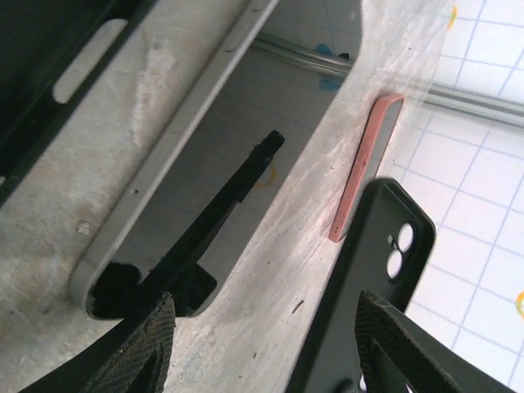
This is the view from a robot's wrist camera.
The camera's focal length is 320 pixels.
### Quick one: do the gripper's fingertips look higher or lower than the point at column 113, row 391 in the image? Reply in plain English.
In the image, the gripper's fingertips appear higher than the point at column 113, row 391.

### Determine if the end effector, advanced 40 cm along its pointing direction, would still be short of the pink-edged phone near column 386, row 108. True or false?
False.

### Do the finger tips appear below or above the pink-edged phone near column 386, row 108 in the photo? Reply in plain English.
The finger tips appear below the pink-edged phone near column 386, row 108 in the photo.

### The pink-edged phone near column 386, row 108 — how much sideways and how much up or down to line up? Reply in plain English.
Shift 10.1 cm to the right and 1.8 cm up.

